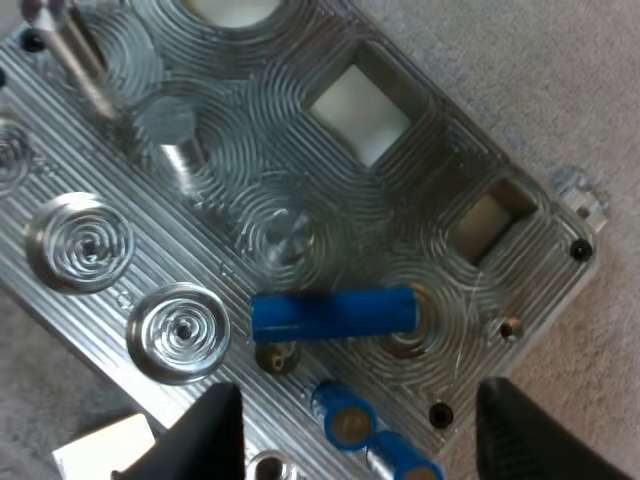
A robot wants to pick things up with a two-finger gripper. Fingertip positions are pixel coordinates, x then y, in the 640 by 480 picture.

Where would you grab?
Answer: [[130, 164], [227, 126]]

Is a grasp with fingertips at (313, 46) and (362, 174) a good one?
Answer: No

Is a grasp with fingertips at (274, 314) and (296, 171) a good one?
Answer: Yes

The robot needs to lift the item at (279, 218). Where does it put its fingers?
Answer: [[236, 239], [329, 245]]

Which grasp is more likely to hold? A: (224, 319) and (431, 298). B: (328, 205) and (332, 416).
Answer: A

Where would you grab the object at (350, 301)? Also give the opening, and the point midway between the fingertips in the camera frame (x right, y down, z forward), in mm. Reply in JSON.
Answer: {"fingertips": [[221, 326], [435, 304]], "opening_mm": 87, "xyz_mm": [1, 26, 246]}

